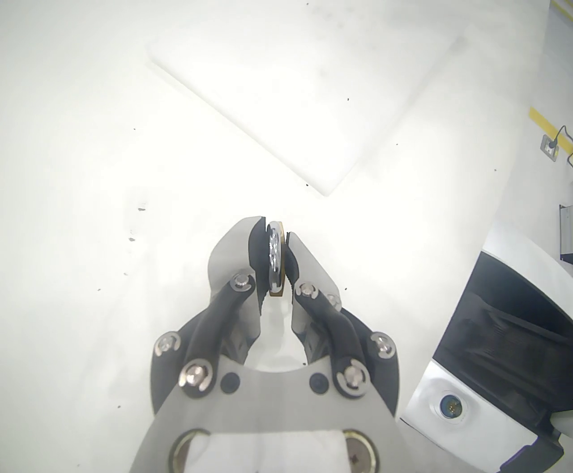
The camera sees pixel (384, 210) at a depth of 18.2 centimetres.
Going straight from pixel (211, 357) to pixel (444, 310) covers 19.7 centimetres.
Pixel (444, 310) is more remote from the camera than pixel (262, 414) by 12.0 centimetres.
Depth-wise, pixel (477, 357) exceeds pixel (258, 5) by 31.7 centimetres.
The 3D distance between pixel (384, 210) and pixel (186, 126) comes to 18.0 centimetres.
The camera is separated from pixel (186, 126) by 17.3 centimetres.
